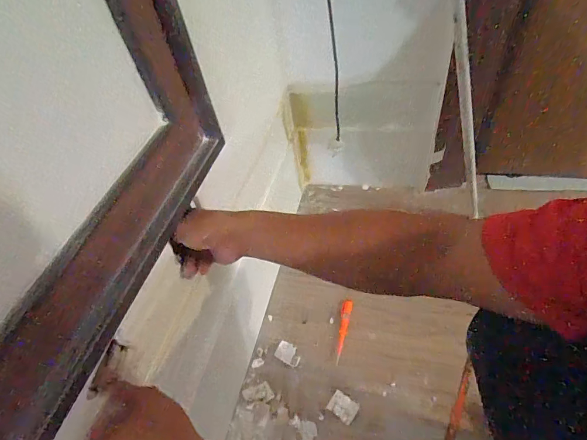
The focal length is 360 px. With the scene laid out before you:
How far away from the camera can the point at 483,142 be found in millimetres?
837

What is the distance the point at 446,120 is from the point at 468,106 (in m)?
0.052

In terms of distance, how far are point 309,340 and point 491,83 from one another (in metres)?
0.629

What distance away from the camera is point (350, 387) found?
66.6 cm

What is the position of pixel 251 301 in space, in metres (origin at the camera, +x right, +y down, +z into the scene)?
(-0.089, 0.171, 0.757)

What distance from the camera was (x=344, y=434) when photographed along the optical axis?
61.1cm

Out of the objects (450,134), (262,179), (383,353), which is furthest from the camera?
(262,179)

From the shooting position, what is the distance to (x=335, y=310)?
29.20 inches

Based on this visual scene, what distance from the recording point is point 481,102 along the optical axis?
75.4cm

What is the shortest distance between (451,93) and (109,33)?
0.646 meters

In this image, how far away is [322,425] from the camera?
61.9 cm

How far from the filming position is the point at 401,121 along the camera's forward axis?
814 mm

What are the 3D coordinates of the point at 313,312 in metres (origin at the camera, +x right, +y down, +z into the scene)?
(0.042, 0.194, 0.749)

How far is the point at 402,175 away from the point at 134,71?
0.727 metres

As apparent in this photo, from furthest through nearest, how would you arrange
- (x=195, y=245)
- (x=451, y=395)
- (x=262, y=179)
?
(x=262, y=179) > (x=451, y=395) > (x=195, y=245)

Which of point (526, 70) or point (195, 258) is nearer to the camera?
point (195, 258)

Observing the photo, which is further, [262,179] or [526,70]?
[262,179]

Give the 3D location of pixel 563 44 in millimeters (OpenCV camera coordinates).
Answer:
(474, -309, 628)

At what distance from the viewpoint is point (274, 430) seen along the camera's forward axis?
620mm

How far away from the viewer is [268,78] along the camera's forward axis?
2.667 feet

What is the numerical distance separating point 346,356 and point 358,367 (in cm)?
3.0

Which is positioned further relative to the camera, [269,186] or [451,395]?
[269,186]

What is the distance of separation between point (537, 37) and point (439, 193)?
1.342 feet
